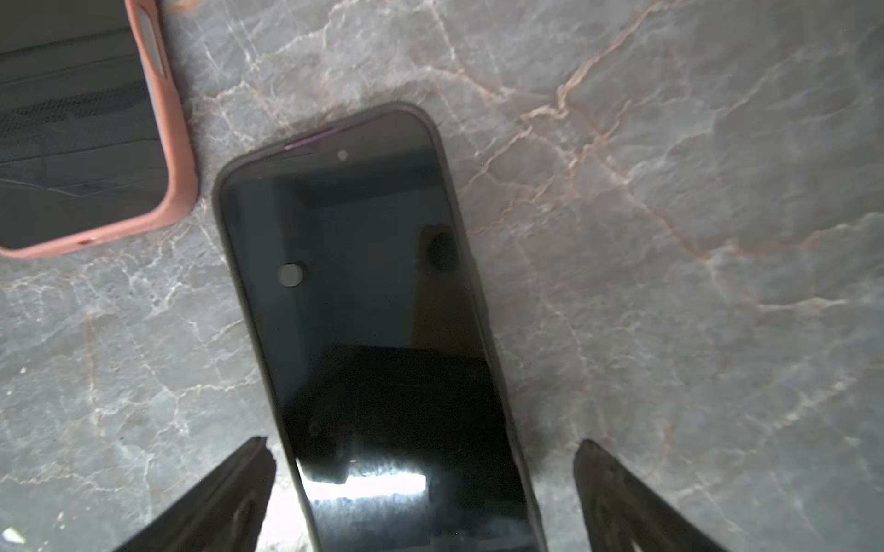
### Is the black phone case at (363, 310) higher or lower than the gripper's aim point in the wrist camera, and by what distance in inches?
1.4in up

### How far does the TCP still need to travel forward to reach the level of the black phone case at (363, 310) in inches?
Approx. 0.8in

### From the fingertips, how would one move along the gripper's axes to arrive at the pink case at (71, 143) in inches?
4.5in to the left, 3.1in up, 1.7in forward

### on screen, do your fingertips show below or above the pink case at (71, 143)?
Below

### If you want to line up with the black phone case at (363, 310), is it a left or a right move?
Left

